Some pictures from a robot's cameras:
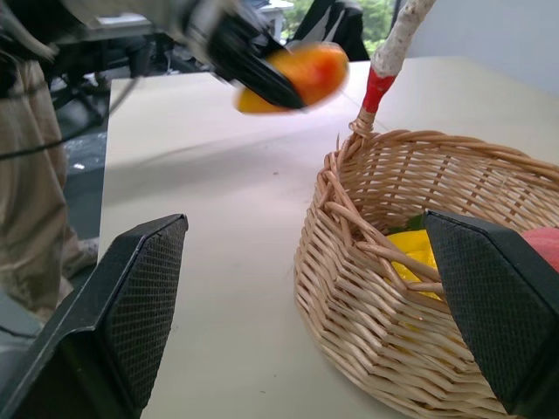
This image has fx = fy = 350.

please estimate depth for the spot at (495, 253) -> Depth: 7.1 centimeters.
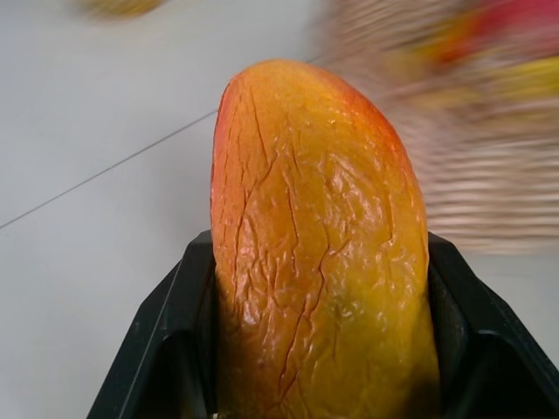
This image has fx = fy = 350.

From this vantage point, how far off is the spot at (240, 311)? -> The camera is 6.3 centimeters from the spot at (240, 311).
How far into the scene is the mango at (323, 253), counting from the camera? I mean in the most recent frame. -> I'd say 6.1 centimeters.
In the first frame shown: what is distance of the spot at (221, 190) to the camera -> Close to 37.2 centimeters.
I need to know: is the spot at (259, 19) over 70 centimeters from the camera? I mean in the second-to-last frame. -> No
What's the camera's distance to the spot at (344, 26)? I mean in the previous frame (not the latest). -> 89.3 centimeters, roughly.
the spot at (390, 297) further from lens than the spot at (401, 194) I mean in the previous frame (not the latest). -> No
